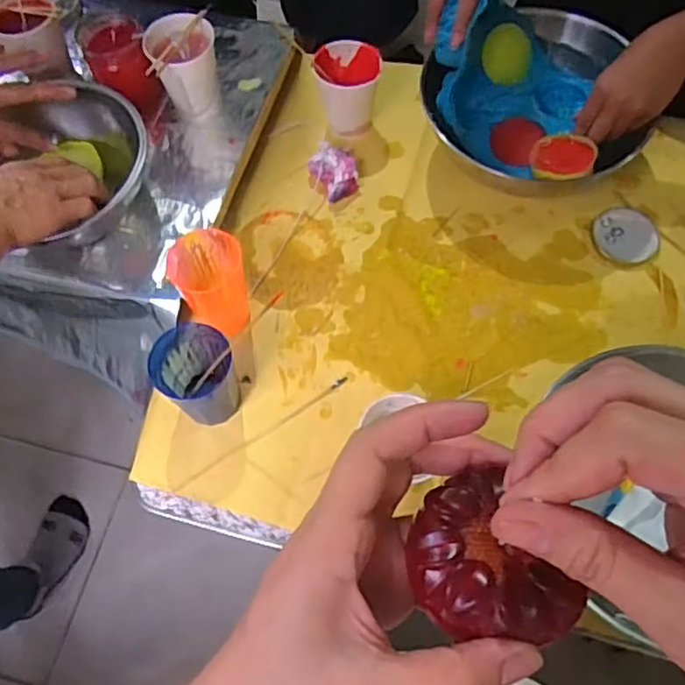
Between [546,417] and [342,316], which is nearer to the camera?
[546,417]

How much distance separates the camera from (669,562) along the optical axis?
0.628 feet

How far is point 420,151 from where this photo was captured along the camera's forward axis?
0.745 metres

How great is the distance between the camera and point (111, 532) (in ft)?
4.091

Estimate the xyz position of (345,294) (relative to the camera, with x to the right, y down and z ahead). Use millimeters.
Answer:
(3, -50, 674)

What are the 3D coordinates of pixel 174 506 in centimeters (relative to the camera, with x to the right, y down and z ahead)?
(-15.2, 14.9, 58.9)

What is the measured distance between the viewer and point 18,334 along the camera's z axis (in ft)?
2.415

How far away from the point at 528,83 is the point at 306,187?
10.59 inches

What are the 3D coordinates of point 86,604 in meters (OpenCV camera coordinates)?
(-0.476, 0.487, 1.204)

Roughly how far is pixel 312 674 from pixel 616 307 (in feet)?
1.814

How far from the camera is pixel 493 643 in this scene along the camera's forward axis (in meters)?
0.215

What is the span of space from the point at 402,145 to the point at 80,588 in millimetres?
996

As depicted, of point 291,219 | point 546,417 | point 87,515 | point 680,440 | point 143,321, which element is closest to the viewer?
point 680,440

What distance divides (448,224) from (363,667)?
1.833 ft

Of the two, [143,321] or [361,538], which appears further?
[143,321]

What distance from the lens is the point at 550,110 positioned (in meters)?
0.707

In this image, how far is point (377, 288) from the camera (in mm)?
676

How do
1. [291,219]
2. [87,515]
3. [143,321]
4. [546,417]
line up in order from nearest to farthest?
1. [546,417]
2. [143,321]
3. [291,219]
4. [87,515]

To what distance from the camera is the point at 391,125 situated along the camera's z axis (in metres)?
0.755

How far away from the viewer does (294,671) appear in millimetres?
214

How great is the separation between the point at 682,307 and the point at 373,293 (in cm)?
31.5

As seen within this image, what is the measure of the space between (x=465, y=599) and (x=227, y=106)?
669 mm
